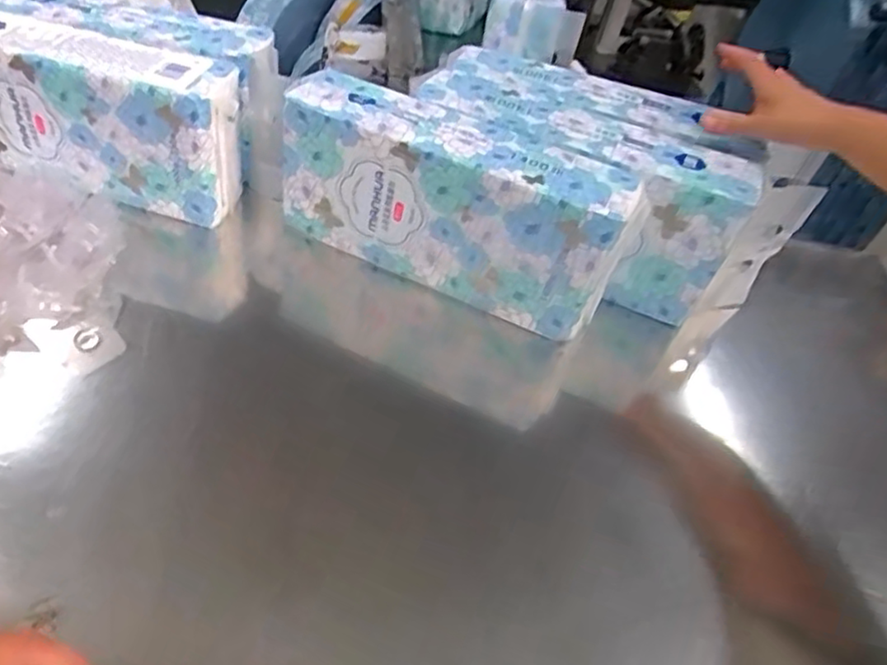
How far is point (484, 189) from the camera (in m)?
0.655
